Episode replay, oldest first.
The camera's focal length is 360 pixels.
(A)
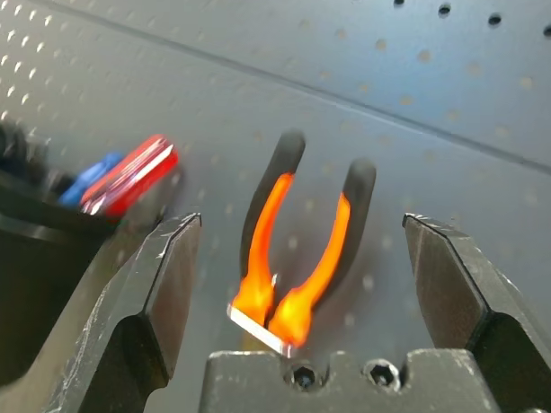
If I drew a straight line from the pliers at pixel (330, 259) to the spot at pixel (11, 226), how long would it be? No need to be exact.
6 in

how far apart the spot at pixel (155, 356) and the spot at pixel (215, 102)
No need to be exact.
8 in

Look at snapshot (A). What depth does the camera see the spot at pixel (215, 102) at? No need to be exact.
10 in

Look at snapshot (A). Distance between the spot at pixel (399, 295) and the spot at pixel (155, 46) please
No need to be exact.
10 in

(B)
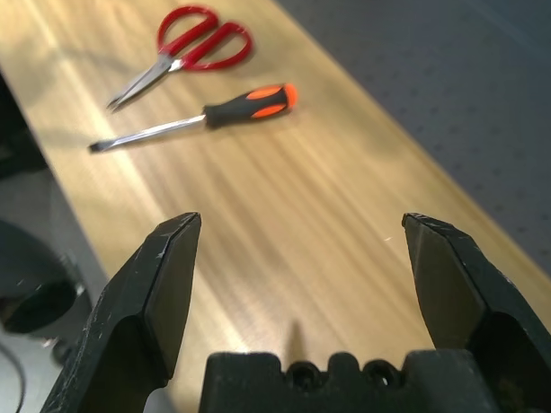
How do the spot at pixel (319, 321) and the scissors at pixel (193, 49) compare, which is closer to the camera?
the spot at pixel (319, 321)

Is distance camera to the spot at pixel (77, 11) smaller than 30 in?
yes

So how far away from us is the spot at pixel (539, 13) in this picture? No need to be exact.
9 in

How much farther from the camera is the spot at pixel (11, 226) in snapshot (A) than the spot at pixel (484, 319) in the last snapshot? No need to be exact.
4 in

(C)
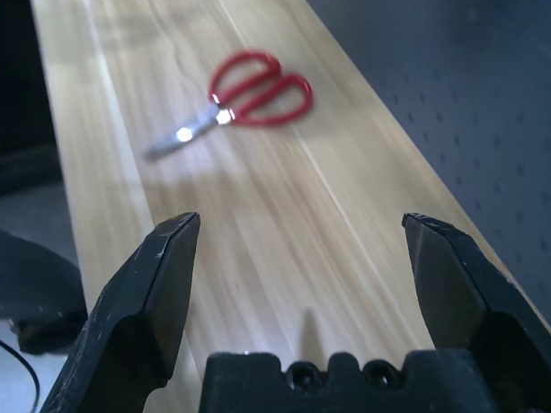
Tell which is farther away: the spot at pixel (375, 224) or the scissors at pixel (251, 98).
the scissors at pixel (251, 98)

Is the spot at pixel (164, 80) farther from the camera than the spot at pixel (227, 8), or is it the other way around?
the spot at pixel (227, 8)

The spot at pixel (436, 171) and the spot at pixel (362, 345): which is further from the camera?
the spot at pixel (436, 171)

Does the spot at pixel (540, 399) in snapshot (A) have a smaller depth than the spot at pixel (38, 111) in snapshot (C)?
yes

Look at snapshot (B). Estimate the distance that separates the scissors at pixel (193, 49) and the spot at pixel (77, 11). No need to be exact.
5 in

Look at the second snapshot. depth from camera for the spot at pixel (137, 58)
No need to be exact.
13 in

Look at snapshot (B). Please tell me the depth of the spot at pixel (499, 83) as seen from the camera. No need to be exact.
10 in

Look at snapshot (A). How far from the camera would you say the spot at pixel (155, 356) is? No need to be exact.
3 in

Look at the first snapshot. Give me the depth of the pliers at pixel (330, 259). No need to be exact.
7 in

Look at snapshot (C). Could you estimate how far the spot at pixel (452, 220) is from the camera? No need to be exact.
11 in

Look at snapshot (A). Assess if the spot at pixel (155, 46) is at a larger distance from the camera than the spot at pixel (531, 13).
yes

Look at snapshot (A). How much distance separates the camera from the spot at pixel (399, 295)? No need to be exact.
7 in

